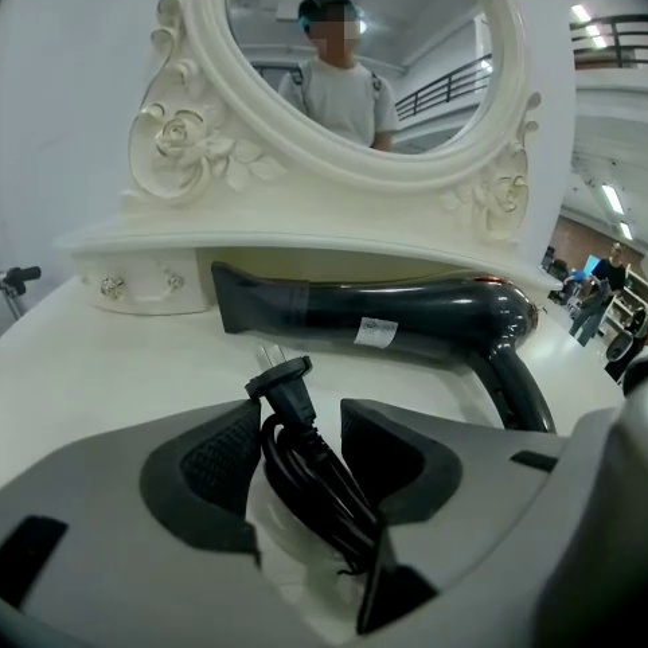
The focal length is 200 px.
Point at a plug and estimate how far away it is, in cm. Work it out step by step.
Location: (280, 383)
Endpoints: (276, 413), (296, 357)
Apparent span = sqrt((296 - 276)^2 + (413 - 357)^2) = 59 px
Actual span: about 2.8 cm
Distance from the camera = focal length * actual span / apparent span = 200 * 2.8 / 59 = 9.5 cm
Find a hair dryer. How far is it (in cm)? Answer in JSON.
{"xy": [475, 319], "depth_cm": 12.8}
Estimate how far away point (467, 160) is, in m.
0.207
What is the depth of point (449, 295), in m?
0.134
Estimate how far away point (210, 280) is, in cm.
19.5
